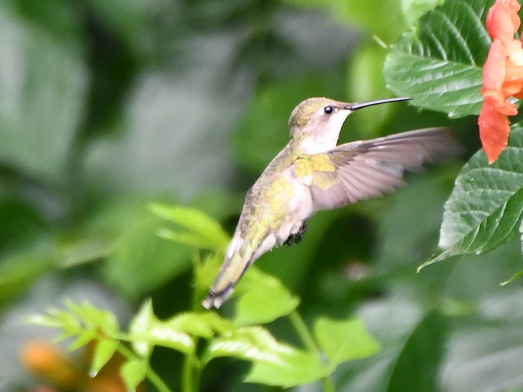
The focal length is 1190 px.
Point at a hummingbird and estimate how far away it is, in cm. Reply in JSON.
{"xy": [320, 180], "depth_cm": 40.9}
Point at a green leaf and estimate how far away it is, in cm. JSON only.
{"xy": [504, 186], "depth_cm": 34.9}
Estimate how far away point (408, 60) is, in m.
0.375
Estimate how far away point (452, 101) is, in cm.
35.5
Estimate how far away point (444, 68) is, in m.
0.372
